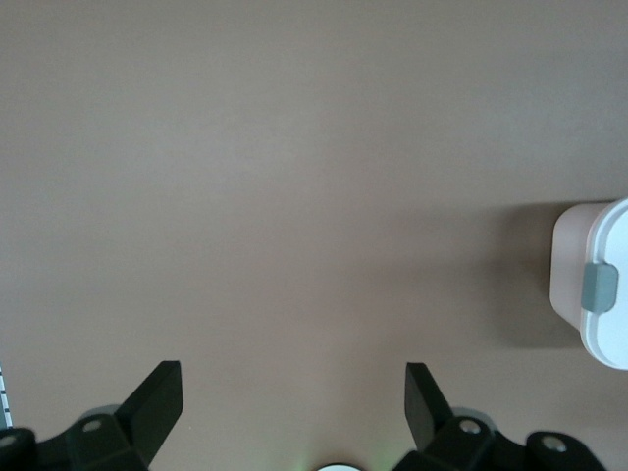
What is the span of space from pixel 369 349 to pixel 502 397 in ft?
0.858

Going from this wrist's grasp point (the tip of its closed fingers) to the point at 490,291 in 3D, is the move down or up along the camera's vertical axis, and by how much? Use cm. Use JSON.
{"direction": "down", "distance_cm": 2.9}

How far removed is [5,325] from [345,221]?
0.678 metres

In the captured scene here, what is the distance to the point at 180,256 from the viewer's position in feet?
2.233

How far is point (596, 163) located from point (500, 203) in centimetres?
16.2

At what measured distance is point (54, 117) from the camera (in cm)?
65.2

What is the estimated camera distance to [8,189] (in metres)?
0.677

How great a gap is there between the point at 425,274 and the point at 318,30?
0.440m

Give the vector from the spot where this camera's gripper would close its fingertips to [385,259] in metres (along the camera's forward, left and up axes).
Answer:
(0.497, -0.128, 0.028)

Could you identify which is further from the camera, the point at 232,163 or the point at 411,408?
the point at 232,163

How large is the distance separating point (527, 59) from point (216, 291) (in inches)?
25.44

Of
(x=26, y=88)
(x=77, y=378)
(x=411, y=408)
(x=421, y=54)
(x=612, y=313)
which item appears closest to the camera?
(x=411, y=408)

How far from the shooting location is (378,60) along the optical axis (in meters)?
0.608

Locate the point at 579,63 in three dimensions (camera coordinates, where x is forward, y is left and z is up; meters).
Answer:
(0.593, -0.412, 0.277)

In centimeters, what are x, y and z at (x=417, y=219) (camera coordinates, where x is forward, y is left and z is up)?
(64.7, -17.1, 3.5)

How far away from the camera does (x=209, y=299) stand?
0.691m

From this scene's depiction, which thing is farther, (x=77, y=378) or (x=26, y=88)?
(x=77, y=378)

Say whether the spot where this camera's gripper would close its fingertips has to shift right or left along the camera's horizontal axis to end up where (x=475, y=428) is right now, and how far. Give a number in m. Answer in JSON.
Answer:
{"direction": "right", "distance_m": 0.053}

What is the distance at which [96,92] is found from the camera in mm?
641

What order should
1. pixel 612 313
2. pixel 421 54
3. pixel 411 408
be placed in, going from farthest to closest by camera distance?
pixel 421 54
pixel 612 313
pixel 411 408

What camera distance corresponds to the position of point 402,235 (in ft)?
2.141

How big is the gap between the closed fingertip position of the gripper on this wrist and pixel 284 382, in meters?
0.585

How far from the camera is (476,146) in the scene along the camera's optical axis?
62.2 centimetres

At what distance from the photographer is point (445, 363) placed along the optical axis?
0.687m

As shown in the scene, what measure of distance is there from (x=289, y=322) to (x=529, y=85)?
0.561 meters

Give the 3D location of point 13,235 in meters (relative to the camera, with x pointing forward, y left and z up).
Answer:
(0.691, 0.557, 0.007)

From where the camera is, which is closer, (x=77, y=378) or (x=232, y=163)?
(x=232, y=163)
